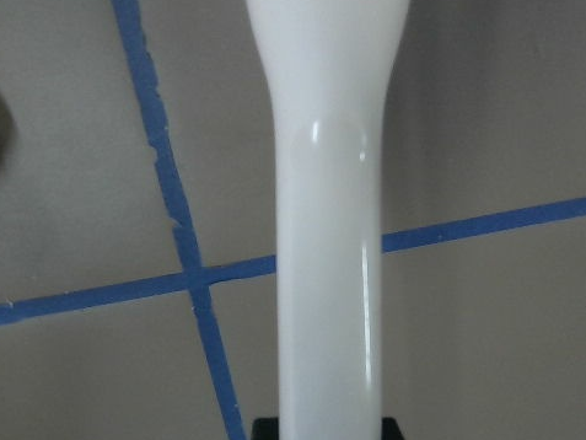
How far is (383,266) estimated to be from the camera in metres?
0.28

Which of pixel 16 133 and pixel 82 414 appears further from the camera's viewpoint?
pixel 82 414

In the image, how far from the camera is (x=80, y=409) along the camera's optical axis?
294 millimetres

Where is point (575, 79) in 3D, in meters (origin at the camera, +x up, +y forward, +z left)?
(0.061, 0.250, -0.123)

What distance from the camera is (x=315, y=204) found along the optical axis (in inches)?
4.65

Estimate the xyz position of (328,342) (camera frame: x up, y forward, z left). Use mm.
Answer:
(-26, 120, -8)

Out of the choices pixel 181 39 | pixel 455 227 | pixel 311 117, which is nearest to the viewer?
pixel 311 117

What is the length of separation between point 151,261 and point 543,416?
0.24m

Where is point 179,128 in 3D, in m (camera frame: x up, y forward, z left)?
(0.038, 0.239, 0.047)

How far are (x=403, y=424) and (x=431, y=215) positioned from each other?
0.13 metres

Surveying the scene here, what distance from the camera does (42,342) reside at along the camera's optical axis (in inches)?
10.82

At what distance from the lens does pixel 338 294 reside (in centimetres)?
12.0

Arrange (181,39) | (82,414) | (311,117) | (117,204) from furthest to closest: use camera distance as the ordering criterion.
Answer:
(82,414) > (117,204) > (181,39) > (311,117)

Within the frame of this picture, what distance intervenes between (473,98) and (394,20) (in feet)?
0.47

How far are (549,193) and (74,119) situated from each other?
0.712 ft

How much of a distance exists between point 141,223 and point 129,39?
0.08 metres

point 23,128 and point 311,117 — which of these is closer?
point 311,117

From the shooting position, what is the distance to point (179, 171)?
0.811 feet

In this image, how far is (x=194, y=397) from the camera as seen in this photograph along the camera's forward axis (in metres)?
0.30

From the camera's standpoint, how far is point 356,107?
11.6cm

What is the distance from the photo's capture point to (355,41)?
0.11 metres

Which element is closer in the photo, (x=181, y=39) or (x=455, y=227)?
(x=181, y=39)

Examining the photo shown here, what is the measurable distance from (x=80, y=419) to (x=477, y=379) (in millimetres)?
217
